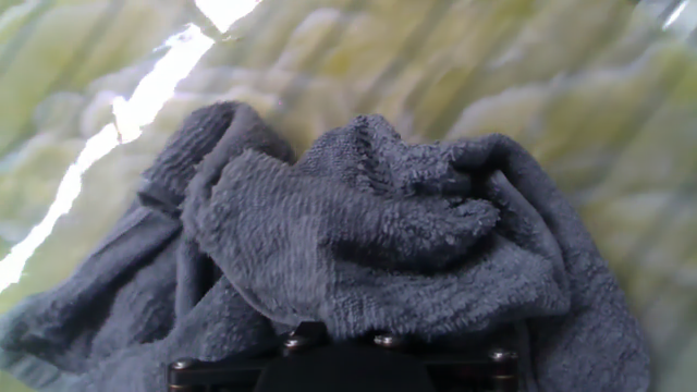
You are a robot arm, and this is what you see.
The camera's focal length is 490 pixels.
How far is it from pixel <516, 37> over to pixel <671, 188>? In inches, please. Answer in a sentence. -> The distance from pixel <516, 37> to pixel <671, 188> is 4 in.
Tell me the distance from the viewpoint to pixel <645, 68>. In inches, please. Answer in a sentence. -> Measured from the camera, pixel <645, 68> is 10 in away.
What is the distance between the camera and pixel <671, 188>? In inches, please. Answer in a sentence. -> The distance between the lens and pixel <671, 188> is 10 in.
Next, the distance between pixel <322, 126> and pixel <518, 80>. In inches, please. Answer in a sentence. -> A straight line from pixel <322, 126> to pixel <518, 80> would be 4 in long.
